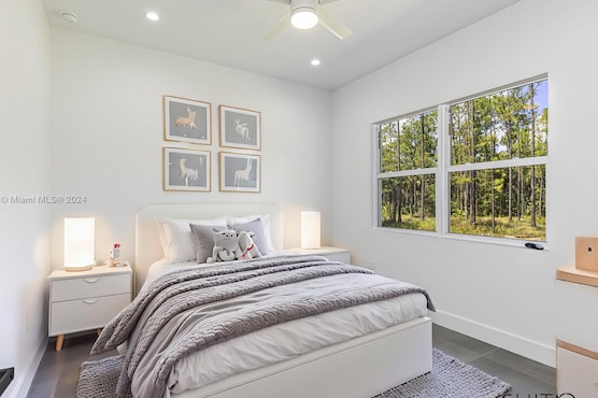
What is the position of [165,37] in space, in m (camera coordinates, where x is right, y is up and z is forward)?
(-1.30, 1.56, 3.08)

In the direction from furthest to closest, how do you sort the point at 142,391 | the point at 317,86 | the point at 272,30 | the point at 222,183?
the point at 317,86 > the point at 222,183 > the point at 272,30 > the point at 142,391

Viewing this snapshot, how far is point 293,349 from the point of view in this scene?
165 cm

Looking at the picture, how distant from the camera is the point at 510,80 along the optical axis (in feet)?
8.80

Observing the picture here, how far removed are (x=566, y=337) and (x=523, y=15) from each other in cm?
242

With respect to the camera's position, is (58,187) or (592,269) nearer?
(592,269)

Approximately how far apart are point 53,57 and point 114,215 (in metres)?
1.52

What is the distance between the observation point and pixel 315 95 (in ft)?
14.8

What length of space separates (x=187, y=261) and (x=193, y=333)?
5.32 feet

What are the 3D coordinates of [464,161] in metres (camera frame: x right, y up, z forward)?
(1.59, 0.36, 3.13)

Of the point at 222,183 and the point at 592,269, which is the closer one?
the point at 592,269

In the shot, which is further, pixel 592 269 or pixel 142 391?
pixel 592 269

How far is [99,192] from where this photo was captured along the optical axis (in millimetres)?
3057

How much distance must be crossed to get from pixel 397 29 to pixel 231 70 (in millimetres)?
1891

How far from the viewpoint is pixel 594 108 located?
7.30 feet

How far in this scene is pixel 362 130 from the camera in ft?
13.5

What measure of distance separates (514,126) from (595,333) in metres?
1.64

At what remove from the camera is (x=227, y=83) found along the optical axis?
377cm

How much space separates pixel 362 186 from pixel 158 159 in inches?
95.8

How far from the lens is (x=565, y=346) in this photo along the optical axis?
1740 millimetres

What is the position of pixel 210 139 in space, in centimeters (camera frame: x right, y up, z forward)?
(-101, 68, 364)

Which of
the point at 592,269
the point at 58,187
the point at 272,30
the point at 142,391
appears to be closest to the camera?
the point at 142,391

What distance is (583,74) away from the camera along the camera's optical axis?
2276 mm
